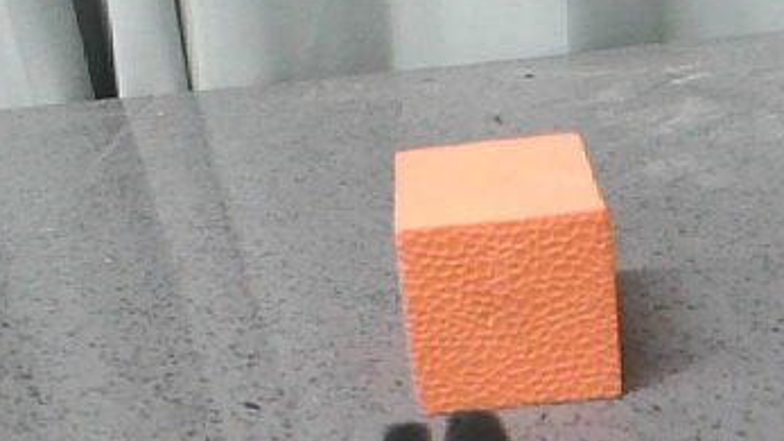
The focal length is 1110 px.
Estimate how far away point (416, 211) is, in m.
0.308
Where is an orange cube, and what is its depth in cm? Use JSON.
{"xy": [502, 222], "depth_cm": 29.7}
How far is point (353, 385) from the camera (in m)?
0.342
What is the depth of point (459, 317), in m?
0.309
